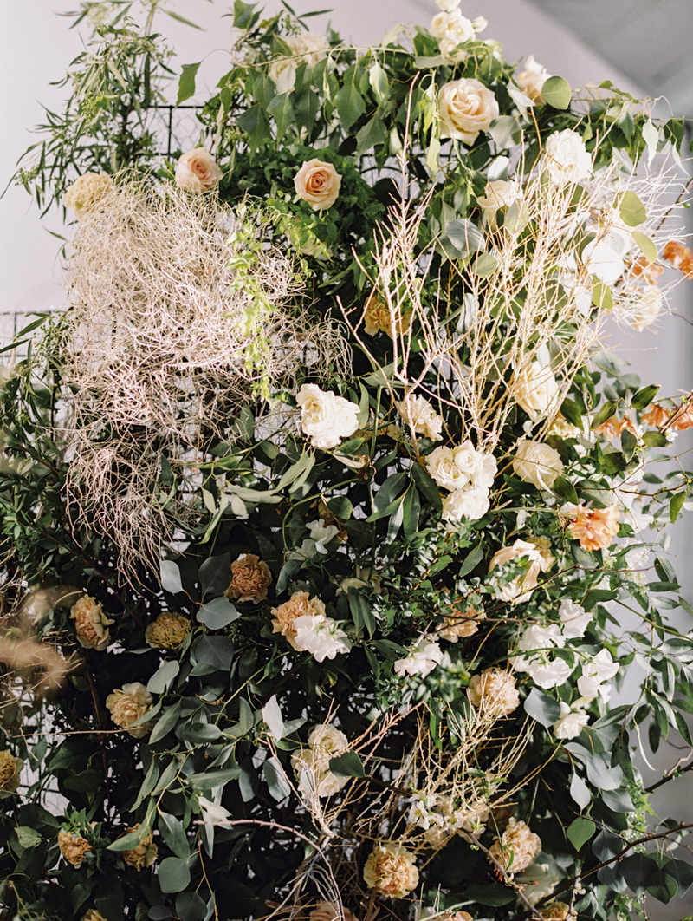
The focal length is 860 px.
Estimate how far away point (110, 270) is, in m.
1.127
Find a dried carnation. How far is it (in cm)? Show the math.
Position in the image: (391, 871)
Edge pixels: (371, 852), (412, 891)
Span in pixels = √((412 − 371)² + (891 − 852)²) = 57 px
Actual span ≈ 7.0 cm
Distance from the camera = focal length × actual span ÷ span in pixels = 860 × 7.0 ÷ 57 = 105.6 cm
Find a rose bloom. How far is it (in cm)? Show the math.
Position in the image: (326, 416)
Edge pixels: (300, 389), (346, 436)
Span in pixels = √((346 − 300)² + (436 − 389)²) = 66 px
Actual span ≈ 7.9 cm
Distance from the camera = focal length × actual span ÷ span in pixels = 860 × 7.9 ÷ 66 = 102.9 cm
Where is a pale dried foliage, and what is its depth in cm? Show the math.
Position in the image: (171, 351)
Edge pixels: (123, 569), (211, 196)
Span in pixels = √((211 − 123)² + (569 − 196)²) = 383 px
Actual span ≈ 50.2 cm
Distance from the camera = focal length × actual span ÷ span in pixels = 860 × 50.2 ÷ 383 = 112.7 cm
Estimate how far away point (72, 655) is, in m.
1.176
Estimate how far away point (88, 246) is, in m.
1.152
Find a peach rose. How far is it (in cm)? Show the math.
Position in the image: (466, 109)
Edge pixels: (457, 139), (473, 79)
Span in pixels = √((473 − 457)² + (139 − 79)²) = 62 px
Actual span ≈ 8.0 cm
Distance from the camera = focal length × actual span ÷ span in pixels = 860 × 8.0 ÷ 62 = 111.0 cm
